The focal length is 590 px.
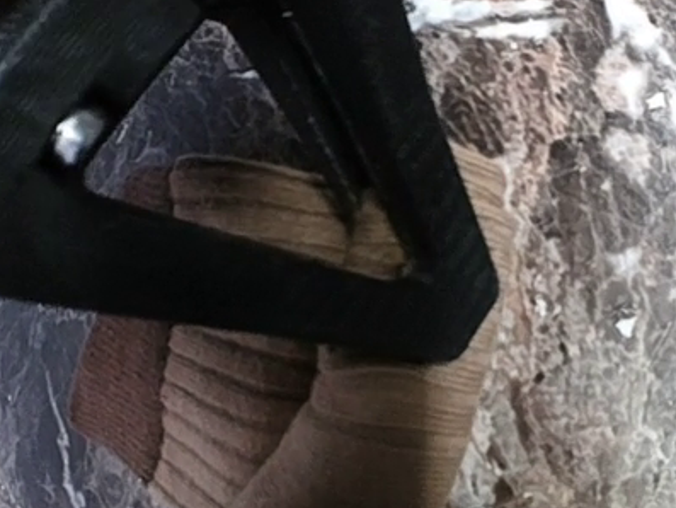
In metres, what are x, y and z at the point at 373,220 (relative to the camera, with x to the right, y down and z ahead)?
(0.005, -0.005, 0.084)

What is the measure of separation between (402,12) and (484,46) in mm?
50

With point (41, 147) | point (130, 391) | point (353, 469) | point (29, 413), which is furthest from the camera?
point (29, 413)

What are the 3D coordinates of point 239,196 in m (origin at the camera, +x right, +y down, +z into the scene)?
(-0.018, -0.010, 0.106)

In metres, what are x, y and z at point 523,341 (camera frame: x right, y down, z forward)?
(0.034, 0.016, 0.102)

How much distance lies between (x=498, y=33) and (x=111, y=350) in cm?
11.0

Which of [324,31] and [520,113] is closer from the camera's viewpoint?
[324,31]

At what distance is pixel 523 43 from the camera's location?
0.105 m

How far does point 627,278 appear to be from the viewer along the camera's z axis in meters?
0.096

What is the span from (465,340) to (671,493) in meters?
0.052

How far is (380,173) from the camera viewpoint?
75 millimetres

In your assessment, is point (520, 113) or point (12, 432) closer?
point (520, 113)

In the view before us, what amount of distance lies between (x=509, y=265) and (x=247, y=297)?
0.057 meters

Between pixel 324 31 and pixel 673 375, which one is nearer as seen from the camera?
pixel 324 31

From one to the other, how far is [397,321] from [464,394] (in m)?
0.022

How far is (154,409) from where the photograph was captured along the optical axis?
12.0cm

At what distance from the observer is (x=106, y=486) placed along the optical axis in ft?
0.454

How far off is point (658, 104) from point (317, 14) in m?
0.070

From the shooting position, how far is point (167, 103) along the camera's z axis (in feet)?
0.451

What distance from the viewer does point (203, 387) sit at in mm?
113

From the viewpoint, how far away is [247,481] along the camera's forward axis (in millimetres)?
105

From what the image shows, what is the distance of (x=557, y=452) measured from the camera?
0.322 feet

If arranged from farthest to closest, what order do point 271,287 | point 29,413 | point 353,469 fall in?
1. point 29,413
2. point 353,469
3. point 271,287
